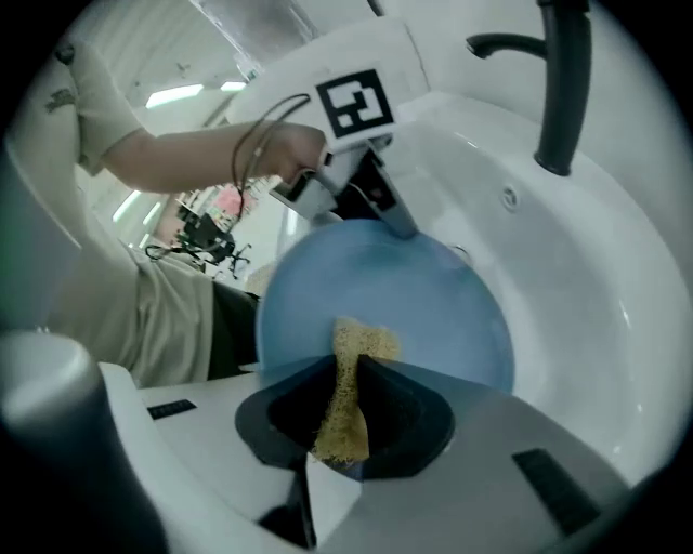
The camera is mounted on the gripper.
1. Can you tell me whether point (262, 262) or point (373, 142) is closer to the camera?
point (373, 142)
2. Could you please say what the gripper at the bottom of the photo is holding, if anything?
A yellow sponge
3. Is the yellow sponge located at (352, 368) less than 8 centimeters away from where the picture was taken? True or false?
false
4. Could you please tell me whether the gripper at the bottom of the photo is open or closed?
The gripper is closed around an object.
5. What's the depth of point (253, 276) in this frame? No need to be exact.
271 centimeters
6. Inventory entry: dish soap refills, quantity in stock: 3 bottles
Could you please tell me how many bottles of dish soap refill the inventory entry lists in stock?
The inventory entry lists 3 bottles in stock.
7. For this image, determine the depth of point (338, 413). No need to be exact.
9 centimeters
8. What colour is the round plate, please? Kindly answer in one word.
Blue
